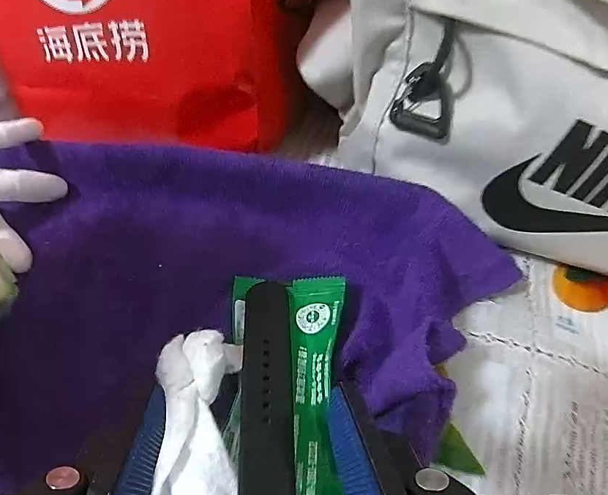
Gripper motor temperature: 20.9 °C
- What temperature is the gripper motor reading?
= The gripper motor is reading 20.9 °C.
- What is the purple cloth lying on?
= A white patterned table covering
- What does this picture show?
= A gripper with blue ridged pads is over a green packet, a black strap and a crumpled white tissue on a purple cloth, with a red bag and a pale grey Nike bag behind.
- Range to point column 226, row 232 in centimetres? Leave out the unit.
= 25.0
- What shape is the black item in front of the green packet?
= It is a long, narrow strip with a rounded end and a row of small holes.
